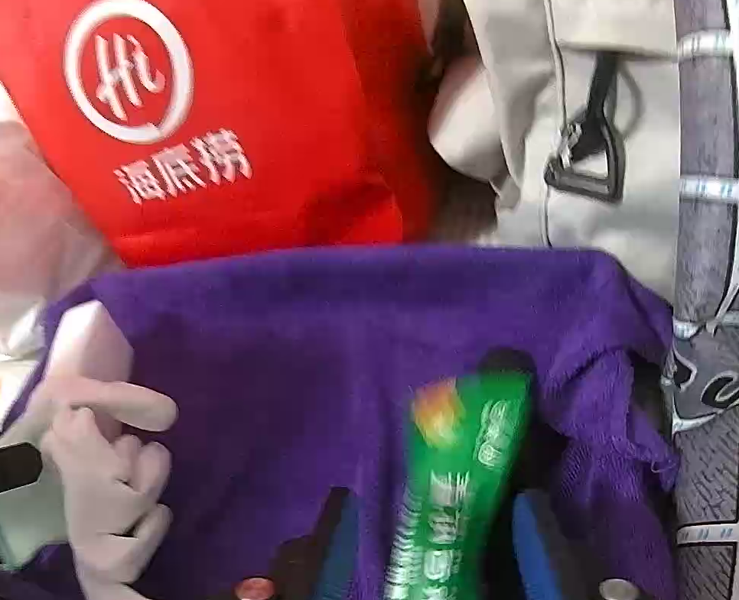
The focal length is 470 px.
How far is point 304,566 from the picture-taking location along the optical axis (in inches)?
3.23

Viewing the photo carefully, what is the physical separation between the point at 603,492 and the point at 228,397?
181 mm

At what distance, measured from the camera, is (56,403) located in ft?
0.611

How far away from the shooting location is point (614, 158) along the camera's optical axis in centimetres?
16.4

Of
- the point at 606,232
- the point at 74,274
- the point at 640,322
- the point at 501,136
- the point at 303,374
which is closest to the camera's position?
the point at 640,322

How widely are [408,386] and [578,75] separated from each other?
0.152 m

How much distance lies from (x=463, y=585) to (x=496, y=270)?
5.45 inches

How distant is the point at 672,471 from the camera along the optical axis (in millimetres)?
118

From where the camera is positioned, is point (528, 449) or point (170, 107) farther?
point (170, 107)

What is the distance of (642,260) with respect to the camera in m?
0.173

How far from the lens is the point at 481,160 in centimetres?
21.5

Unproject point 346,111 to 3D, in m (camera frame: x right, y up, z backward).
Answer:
(-0.012, 0.084, -0.197)

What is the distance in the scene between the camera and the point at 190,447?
21.6 cm

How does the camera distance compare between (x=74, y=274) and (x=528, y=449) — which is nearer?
(x=528, y=449)

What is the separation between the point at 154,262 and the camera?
30.5 cm

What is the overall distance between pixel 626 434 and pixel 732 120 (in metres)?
0.101

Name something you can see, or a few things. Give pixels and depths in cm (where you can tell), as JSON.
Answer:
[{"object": "grey backpack", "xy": [565, 106], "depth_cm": 17.3}, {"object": "purple towel", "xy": [313, 351], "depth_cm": 23.5}, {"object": "glove", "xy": [106, 473], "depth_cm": 17.3}, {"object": "green packet", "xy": [450, 549]}]

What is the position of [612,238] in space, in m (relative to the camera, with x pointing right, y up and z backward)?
(0.100, 0.029, -0.179)
